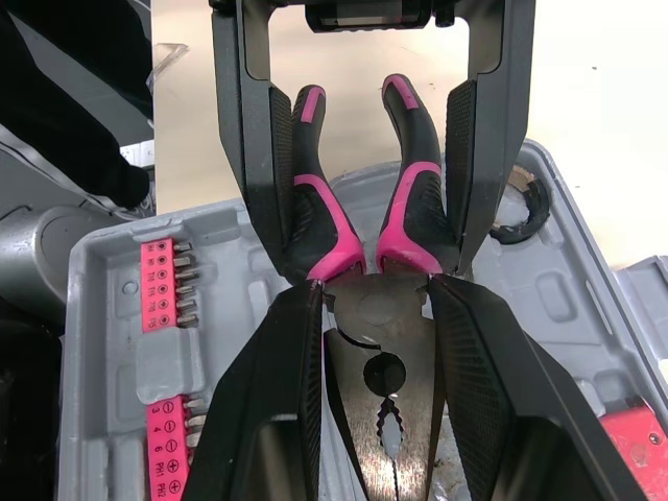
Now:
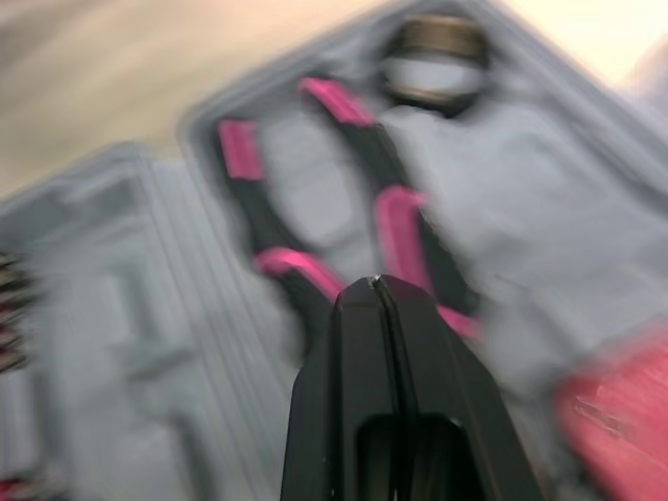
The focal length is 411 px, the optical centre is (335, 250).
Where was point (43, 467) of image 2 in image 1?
[203, 392]
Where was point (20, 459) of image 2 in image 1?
[193, 384]
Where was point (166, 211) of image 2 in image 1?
hidden
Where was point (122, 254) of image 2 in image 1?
[264, 265]
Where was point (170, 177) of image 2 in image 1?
hidden
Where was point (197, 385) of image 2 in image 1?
hidden
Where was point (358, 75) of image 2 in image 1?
hidden
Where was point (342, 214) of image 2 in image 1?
hidden
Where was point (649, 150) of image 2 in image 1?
[626, 315]
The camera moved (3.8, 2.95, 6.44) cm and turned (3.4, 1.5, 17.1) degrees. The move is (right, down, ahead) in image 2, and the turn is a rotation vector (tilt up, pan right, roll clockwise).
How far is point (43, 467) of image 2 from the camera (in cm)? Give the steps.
In image 1: (203, 392)
Lens distortion: small
With the camera's turn undone = (203, 392) rotated by (-3.4, -1.5, -17.1) degrees = (241, 456)
Parallax in x = 241 - 43 = 198 px
Pixels from centre = 241 - 335 = -94 px
Depth = (focal length * move right - pixels from centre * move ahead) / parallax = (411 * 3.8 - (-94) * 6.44) / 198 = (1561.8 - (-605.36)) / 198 = 2167.16 / 198 = 10.9 cm
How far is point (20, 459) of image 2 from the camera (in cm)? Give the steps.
In image 1: (193, 384)
Lens distortion: small
With the camera's turn undone = (193, 384) rotated by (-3.4, -1.5, -17.1) degrees = (228, 451)
Parallax in x = 228 - 20 = 208 px
Pixels from centre = 228 - 335 = -107 px
Depth = (focal length * move right - pixels from centre * move ahead) / parallax = (411 * 3.8 - (-107) * 6.44) / 208 = (1561.8 - (-689.08)) / 208 = 2250.88 / 208 = 10.8 cm
